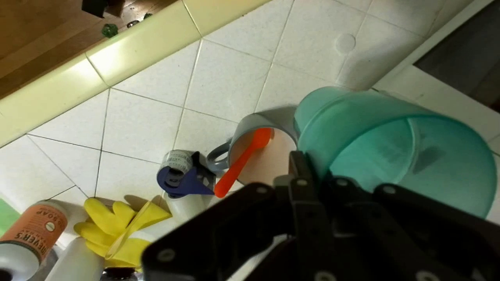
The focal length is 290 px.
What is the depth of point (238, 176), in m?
0.396
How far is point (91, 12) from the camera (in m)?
1.055
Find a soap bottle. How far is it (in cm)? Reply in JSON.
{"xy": [37, 230], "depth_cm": 43.2}
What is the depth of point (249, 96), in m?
0.452
